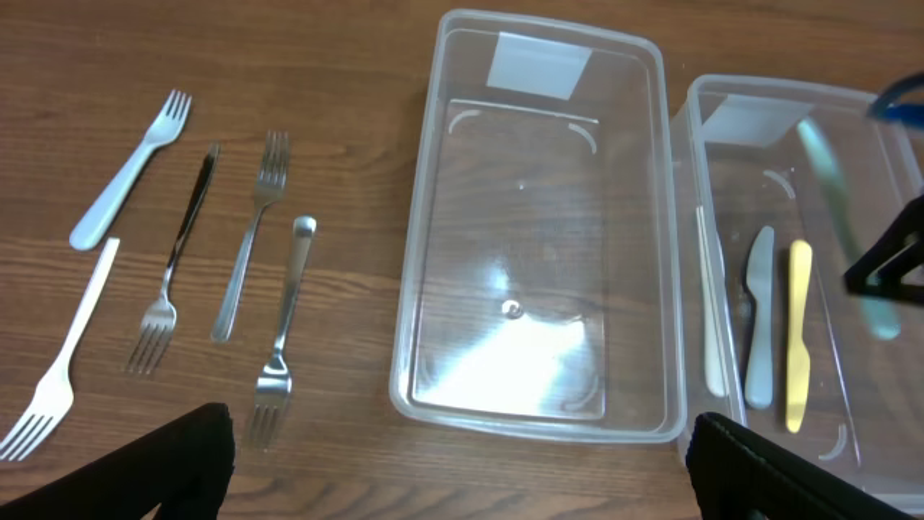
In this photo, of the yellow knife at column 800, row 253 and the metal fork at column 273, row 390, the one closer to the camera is the metal fork.
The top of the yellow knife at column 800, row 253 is 1.6 cm above the tabletop.
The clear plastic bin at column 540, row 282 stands 9.7 cm high.
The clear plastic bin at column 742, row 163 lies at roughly 47.6 cm from the camera.
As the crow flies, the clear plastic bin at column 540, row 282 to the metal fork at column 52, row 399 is 38.0 cm.
